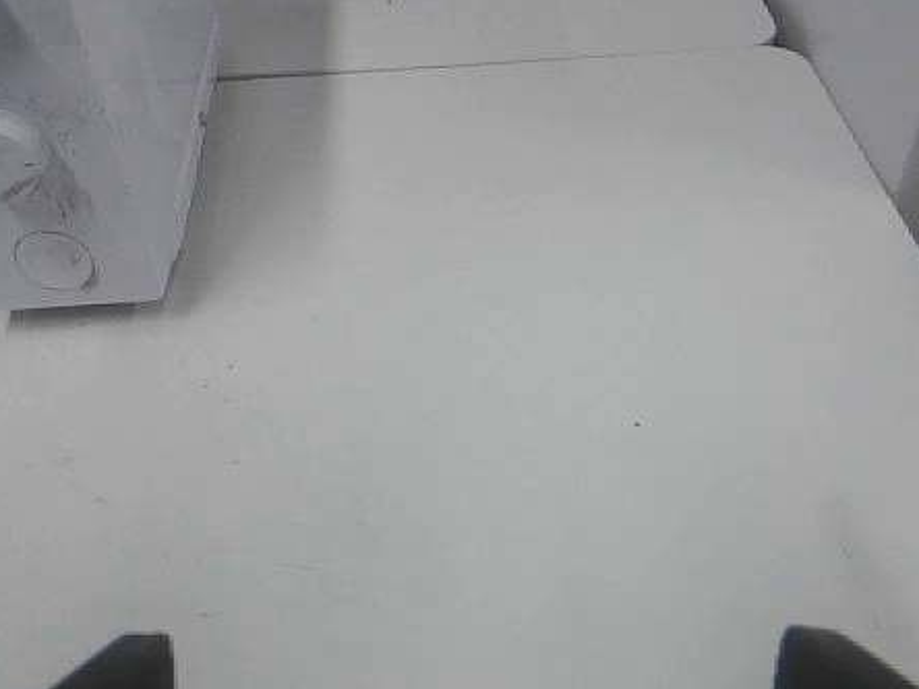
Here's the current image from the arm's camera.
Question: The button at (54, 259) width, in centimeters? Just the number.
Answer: 3.5

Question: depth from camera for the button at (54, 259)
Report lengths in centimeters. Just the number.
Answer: 49.8

